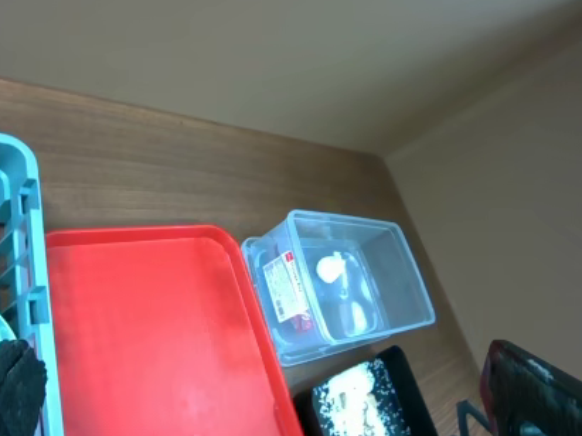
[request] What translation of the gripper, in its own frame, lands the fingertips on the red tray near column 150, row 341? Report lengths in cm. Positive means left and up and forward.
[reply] (+12.0, -28.2, +30.8)
